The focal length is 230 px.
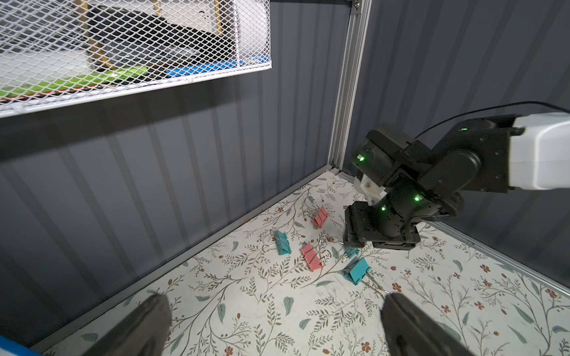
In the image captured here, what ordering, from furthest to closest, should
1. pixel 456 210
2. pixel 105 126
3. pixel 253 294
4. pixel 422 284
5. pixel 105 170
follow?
pixel 422 284, pixel 253 294, pixel 105 170, pixel 105 126, pixel 456 210

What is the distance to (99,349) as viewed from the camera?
62mm

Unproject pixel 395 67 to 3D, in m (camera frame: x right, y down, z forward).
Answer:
(0.276, -0.262, 0.586)

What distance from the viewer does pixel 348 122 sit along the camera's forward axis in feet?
2.394

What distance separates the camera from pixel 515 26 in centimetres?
42.7

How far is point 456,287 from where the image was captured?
0.445m

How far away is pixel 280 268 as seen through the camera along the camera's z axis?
462 millimetres

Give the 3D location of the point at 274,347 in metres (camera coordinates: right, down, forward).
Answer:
(-0.018, 0.249, 0.355)

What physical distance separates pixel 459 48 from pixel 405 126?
18.6cm

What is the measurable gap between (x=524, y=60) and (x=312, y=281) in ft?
1.788

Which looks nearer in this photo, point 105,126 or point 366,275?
point 105,126

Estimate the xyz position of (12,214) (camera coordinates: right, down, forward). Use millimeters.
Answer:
(-356, 44, 274)

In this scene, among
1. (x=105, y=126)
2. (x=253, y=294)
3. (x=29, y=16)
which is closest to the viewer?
(x=29, y=16)

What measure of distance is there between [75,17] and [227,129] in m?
0.277

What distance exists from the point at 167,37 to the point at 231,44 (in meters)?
0.071

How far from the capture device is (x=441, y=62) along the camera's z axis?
20.40 inches

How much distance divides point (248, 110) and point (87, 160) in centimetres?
28.9

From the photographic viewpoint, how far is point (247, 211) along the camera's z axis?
610 mm

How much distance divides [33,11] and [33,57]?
4.2 cm

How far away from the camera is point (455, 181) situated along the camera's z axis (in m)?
0.243

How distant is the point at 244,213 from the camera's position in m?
0.605

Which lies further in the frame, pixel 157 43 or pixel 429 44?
pixel 429 44
